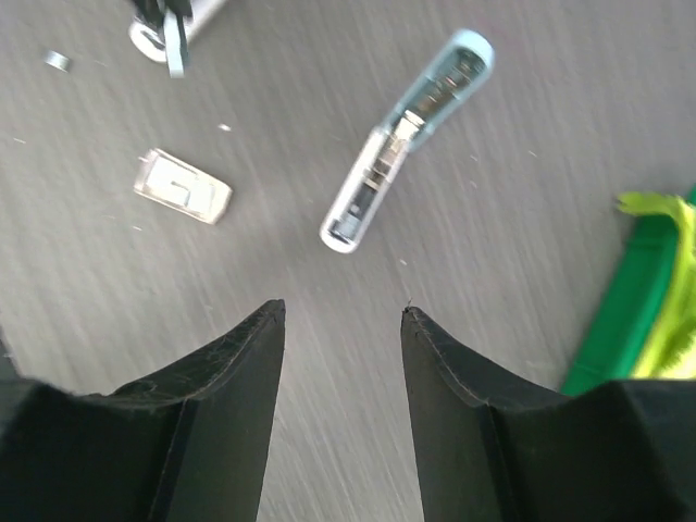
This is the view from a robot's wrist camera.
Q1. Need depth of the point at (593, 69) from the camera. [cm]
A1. 38.3 cm.

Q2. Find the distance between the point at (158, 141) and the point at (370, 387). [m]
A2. 0.251 m.

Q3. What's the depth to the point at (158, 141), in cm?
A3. 30.5 cm.

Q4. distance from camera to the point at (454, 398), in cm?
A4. 7.4 cm.

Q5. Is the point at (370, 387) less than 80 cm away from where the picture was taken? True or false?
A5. True.

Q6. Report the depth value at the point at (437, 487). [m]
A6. 0.088 m.

